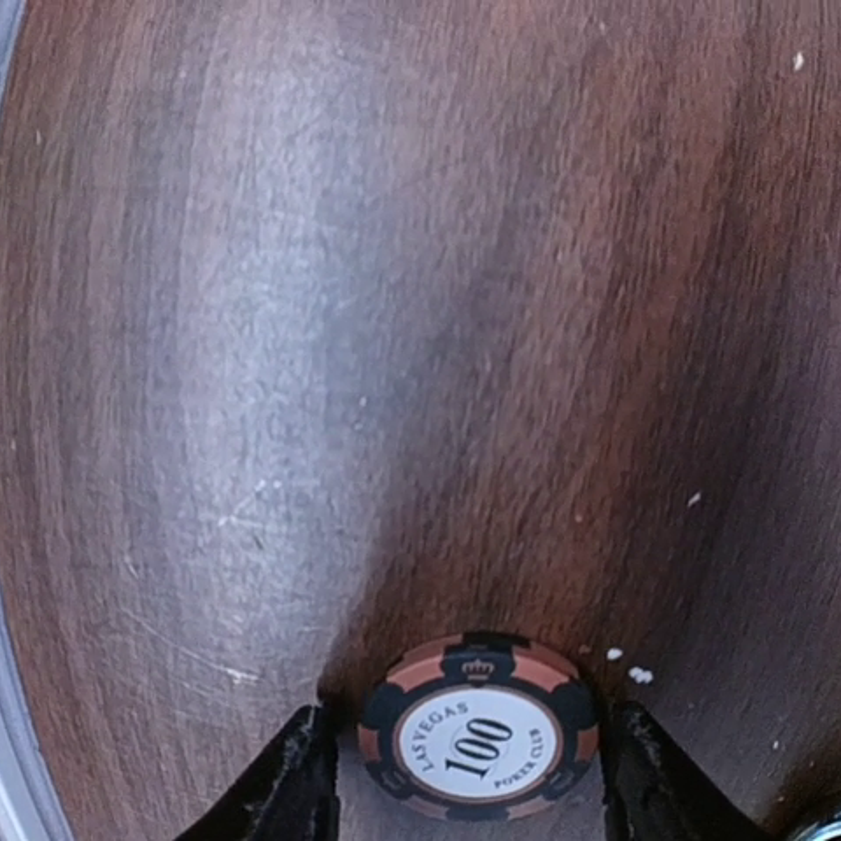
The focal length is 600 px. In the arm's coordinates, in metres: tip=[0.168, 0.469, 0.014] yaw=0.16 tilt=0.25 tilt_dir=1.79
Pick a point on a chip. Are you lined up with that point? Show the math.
Chip: pixel (477, 731)
Where the gripper would land: (470, 734)
Gap right in the image: about 0.002 m
Gap up in the image: about 0.005 m
Image right, in the arm's axes = (cos(yaw), sin(yaw)) = (cos(0.16), sin(0.16)) = (0.987, 0.159)
Image up, in the arm's axes = (-sin(yaw), cos(yaw)) = (-0.159, 0.987)
Move = gap right * image right + gap up * image up = 0.002 * (0.987, 0.159) + 0.005 * (-0.159, 0.987) = (0.001, 0.005) m
Goal = tip + move = (0.168, 0.469) + (0.001, 0.005) = (0.169, 0.474) m
Distance to move = sqrt(0.001^2 + 0.005^2) = 0.005 m
Lined up (within 0.02 m)? 0.005 < 0.02, so yes
